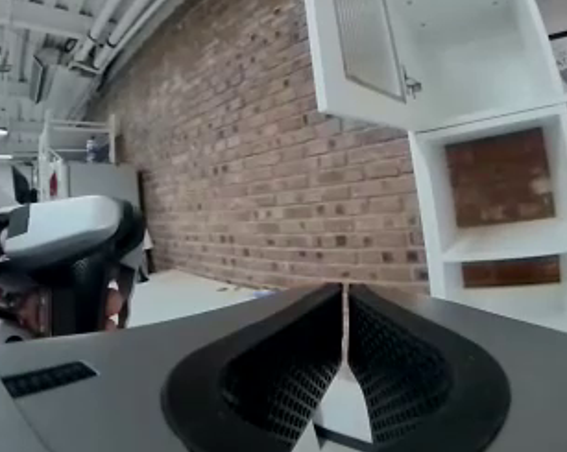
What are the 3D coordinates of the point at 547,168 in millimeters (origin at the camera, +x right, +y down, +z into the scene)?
(681, -108, 517)

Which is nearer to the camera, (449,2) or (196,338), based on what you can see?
(196,338)

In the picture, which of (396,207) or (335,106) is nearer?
(335,106)

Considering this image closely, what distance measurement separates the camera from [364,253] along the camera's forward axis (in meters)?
0.958

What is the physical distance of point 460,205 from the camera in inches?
27.60

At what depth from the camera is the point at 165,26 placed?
5.719 feet

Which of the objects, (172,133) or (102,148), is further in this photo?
(102,148)

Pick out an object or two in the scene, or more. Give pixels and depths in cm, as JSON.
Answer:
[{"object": "door", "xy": [353, 0], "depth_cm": 31.8}]

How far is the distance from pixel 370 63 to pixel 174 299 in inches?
52.90

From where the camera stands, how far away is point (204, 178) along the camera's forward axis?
5.080 feet

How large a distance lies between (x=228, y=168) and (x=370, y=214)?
776 mm

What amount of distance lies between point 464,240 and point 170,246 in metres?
1.824

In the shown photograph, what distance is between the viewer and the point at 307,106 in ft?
3.277

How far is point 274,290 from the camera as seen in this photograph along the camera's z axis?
1.312m

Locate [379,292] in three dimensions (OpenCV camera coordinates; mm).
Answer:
(36, 27, 105)

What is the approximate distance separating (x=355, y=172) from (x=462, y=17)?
0.596 m

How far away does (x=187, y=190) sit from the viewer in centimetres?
169.2

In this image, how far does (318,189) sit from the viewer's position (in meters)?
1.037
